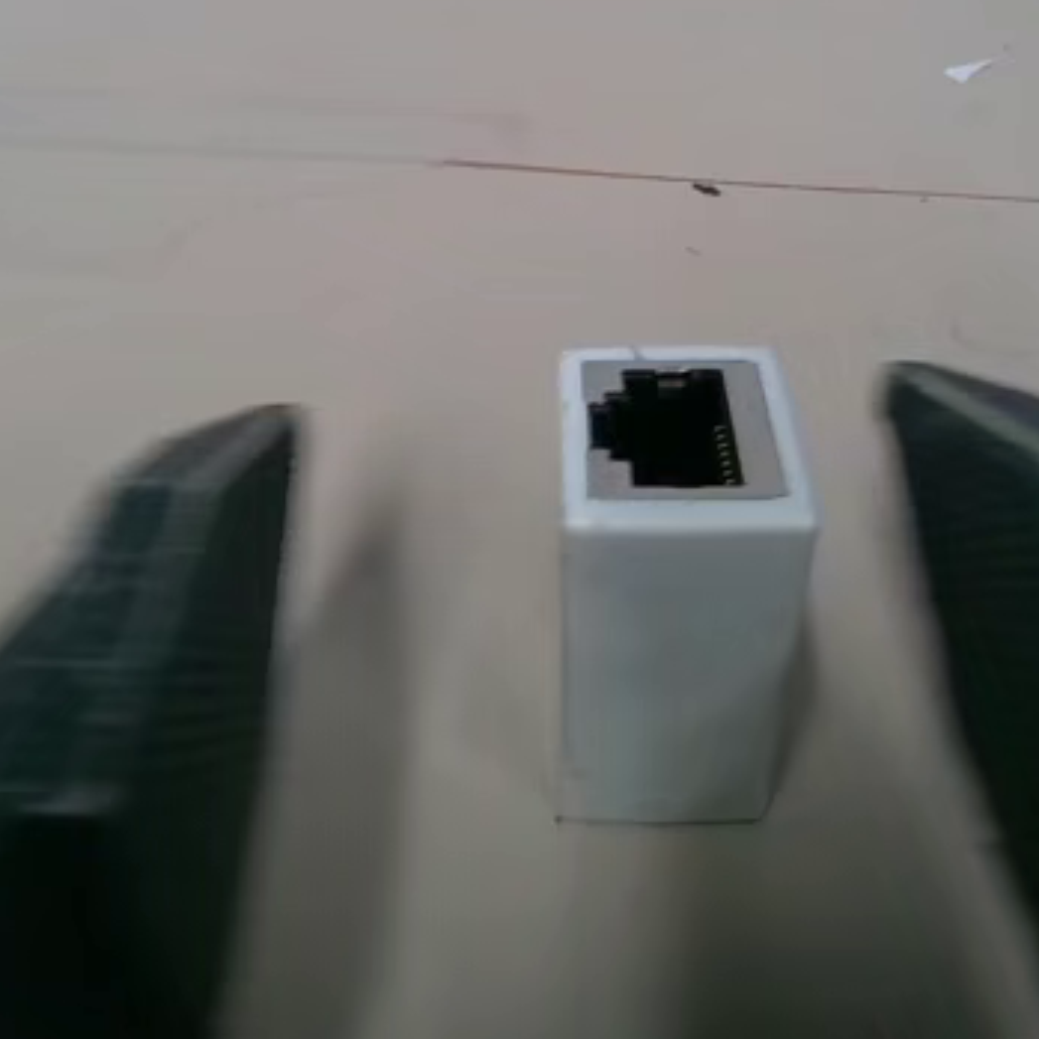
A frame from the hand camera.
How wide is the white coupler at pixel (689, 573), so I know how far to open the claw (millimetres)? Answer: 16 millimetres
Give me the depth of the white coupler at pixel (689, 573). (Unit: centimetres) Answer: 8 centimetres
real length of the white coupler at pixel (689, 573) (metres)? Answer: 0.04 metres
